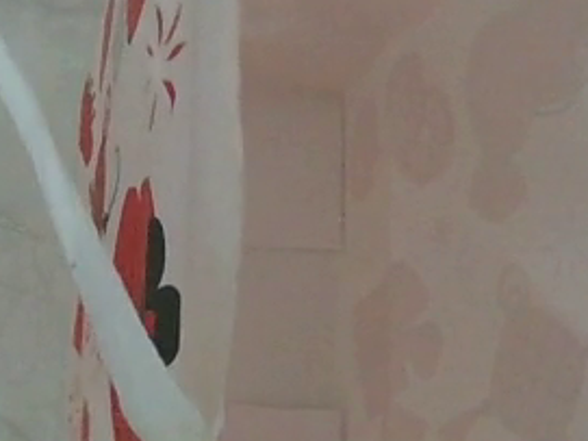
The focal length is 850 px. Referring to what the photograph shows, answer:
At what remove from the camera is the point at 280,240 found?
33.4 centimetres

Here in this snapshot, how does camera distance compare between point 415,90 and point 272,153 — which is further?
point 272,153

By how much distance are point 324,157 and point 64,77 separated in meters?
0.111

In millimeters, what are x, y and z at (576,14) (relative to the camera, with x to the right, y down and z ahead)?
(75, -55, 239)

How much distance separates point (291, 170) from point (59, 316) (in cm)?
10.7

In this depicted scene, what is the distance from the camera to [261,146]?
338 millimetres

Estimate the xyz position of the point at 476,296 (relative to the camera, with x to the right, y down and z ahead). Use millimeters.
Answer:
(55, 23, 272)

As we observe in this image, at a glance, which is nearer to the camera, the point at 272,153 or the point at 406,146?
the point at 406,146

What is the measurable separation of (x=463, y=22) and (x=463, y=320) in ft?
0.309

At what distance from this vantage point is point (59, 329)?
32.1 centimetres

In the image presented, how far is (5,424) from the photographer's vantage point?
1.009 ft

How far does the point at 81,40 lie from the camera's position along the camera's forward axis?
34.7 centimetres

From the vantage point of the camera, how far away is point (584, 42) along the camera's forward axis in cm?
23.7

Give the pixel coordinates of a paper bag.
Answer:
[545,127]

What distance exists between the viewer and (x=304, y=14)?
29.6 cm

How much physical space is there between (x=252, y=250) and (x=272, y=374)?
0.157 feet

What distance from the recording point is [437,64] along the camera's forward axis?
0.292 meters
